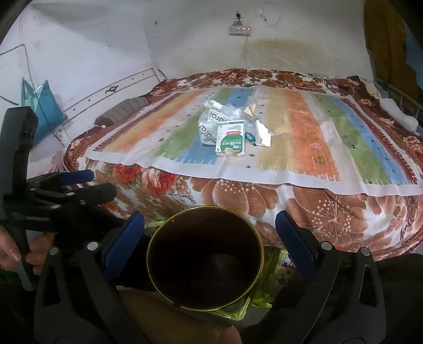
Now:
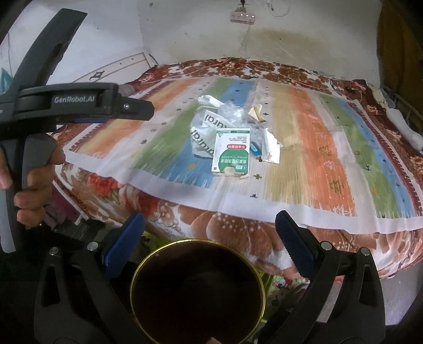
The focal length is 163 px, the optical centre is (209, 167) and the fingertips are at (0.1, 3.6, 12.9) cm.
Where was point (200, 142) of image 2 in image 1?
[206, 133]
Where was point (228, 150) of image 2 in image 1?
[227, 136]
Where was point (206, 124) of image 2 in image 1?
[210, 119]
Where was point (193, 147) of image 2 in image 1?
[201, 138]
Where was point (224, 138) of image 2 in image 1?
[224, 128]
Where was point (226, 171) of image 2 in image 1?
[226, 151]
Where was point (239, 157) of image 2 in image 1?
[235, 139]
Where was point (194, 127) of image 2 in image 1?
[201, 122]
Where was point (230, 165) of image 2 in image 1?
[229, 146]
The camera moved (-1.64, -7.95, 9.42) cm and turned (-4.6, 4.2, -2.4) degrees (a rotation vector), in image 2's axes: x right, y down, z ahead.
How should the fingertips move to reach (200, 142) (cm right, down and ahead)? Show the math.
Match in image 1: (206, 133)
Lens distortion: small
With the camera's turn undone = (206, 133) rotated by (4.6, -4.2, 2.4) degrees = (196, 119)
Parallax in y = 119 - 142 = -23 px
Pixels from centre = 119 - 167 = -48 px
Depth = (focal length × move down - pixels from centre × move ahead) / parallax = (163 × (-7.95) - (-48) × 9.42) / (-23) = (-1295.85 - (-452.16)) / (-23) = -843.69 / (-23) = 36.7 cm
Right of the camera ≈ -2.2 cm
Down from the camera ≈ -5.7 cm
Offset = (right, down, depth) - fingertips = (-2.2, -5.7, 36.7) - (0.1, 3.6, 12.9) = (-2.3, -9.3, 23.8) cm
Is that point where the fingertips would close? no
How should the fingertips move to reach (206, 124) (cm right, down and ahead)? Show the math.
Match in image 1: (210, 119)
Lens distortion: small
With the camera's turn undone = (210, 119) rotated by (4.6, -4.2, 2.4) degrees = (200, 104)
Parallax in y = 104 - 124 = -20 px
Pixels from centre = 104 - 167 = -63 px
Depth = (focal length × move down - pixels from centre × move ahead) / parallax = (163 × (-7.95) - (-63) × 9.42) / (-20) = (-1295.85 - (-593.46)) / (-20) = -702.39 / (-20) = 35.1 cm
Right of the camera ≈ -0.7 cm
Down from the camera ≈ -9.6 cm
Offset = (right, down, depth) - fingertips = (-0.7, -9.6, 35.1) - (0.1, 3.6, 12.9) = (-0.8, -13.2, 22.2) cm
Is that point where the fingertips would close? no
